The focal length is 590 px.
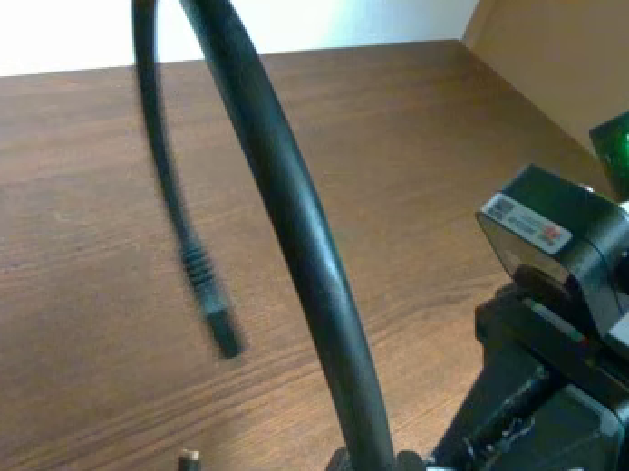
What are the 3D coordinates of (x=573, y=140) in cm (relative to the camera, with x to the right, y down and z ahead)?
(39.7, -14.6, 86.9)

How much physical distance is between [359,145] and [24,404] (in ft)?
1.45

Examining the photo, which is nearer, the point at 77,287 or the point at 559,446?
the point at 559,446

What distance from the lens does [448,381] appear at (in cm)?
49.0

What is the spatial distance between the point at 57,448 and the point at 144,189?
0.25m

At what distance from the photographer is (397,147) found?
2.358 ft

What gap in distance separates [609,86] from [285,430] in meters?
0.70

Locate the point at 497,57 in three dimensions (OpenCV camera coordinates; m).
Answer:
(0.305, -0.296, 0.963)

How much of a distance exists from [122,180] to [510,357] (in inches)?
17.55

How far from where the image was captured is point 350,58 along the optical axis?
33.29 inches

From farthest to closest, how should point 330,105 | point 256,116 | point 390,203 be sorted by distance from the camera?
1. point 330,105
2. point 390,203
3. point 256,116

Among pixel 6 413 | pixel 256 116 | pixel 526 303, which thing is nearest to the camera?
pixel 256 116

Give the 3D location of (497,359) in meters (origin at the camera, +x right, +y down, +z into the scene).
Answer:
(0.064, 0.043, 0.198)

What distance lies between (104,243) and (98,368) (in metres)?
0.12

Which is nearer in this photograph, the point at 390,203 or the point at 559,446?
the point at 559,446

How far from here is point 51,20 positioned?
0.61 metres

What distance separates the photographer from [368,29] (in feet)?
2.83

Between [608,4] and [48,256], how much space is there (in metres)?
0.78

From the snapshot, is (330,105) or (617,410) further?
(330,105)

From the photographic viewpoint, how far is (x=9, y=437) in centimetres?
37.8

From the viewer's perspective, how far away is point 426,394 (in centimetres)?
47.5

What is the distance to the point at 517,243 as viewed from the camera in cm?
16.5

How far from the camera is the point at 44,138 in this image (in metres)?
0.57
